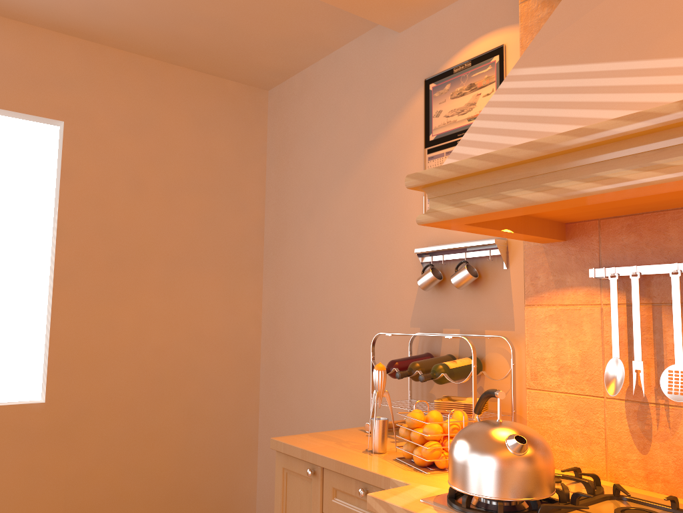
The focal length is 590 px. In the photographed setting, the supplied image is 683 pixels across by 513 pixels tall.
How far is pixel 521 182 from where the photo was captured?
129 cm

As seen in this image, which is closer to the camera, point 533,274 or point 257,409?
point 533,274

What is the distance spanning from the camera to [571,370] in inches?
67.6

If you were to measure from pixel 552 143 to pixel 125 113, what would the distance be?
2.53 m

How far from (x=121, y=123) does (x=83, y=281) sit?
0.84 meters

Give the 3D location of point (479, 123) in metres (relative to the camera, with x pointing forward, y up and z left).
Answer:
(1.50, 0.34, -0.35)

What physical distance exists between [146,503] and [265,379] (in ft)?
2.87

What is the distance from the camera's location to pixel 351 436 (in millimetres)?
2174

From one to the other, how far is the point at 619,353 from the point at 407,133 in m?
1.38

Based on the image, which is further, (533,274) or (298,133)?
(298,133)

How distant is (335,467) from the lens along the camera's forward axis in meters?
1.81

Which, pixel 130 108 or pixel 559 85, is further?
pixel 130 108

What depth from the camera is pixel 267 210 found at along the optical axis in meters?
3.55

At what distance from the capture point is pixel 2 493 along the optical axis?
2.64 metres

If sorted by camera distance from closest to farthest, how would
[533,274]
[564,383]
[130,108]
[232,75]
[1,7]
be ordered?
[564,383] < [533,274] < [1,7] < [130,108] < [232,75]

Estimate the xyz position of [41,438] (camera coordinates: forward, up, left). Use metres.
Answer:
(2.75, -0.85, 1.40)

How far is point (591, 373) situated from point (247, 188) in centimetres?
235

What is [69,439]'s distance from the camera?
111 inches

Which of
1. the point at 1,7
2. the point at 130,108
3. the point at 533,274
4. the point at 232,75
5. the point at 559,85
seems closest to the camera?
the point at 559,85

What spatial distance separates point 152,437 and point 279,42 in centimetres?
213

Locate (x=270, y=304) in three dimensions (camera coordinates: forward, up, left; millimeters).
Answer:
(3429, -280, 412)

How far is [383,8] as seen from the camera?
2475 mm

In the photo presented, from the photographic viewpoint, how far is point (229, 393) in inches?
131
